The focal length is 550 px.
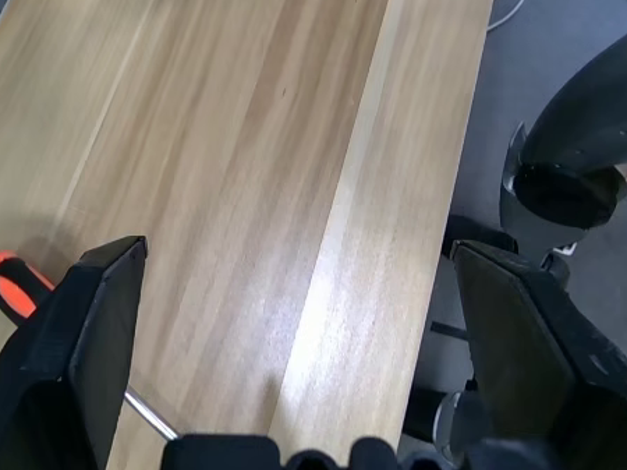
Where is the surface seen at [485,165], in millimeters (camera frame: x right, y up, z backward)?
(256, 105, -855)

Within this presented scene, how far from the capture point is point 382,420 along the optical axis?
0.229 m

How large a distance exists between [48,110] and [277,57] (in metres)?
0.131

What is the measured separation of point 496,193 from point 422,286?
0.639 meters

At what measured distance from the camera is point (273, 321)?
0.809ft

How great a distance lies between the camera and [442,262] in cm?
81.2

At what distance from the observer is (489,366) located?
0.338 ft

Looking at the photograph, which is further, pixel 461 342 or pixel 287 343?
pixel 461 342

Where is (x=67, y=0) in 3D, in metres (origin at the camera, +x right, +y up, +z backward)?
(-0.148, 0.142, -0.319)

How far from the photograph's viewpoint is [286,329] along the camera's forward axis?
9.64 inches

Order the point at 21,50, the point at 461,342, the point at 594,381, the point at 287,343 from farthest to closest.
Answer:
the point at 461,342
the point at 21,50
the point at 287,343
the point at 594,381

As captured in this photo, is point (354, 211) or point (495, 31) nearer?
point (354, 211)

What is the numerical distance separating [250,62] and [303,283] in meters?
0.125

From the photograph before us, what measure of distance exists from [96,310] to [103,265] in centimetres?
1.4

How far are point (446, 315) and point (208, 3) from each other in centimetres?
59.2

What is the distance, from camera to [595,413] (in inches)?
3.12

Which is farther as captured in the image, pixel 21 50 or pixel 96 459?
pixel 21 50

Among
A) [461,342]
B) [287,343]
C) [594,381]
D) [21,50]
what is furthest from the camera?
[461,342]

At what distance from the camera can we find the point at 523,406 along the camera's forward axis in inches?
3.62

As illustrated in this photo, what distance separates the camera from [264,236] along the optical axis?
26.0 cm

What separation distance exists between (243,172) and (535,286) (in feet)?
0.638

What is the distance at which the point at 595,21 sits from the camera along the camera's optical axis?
0.913 meters

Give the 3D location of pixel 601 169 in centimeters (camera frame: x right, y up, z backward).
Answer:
(22.8, 5.3, -46.1)
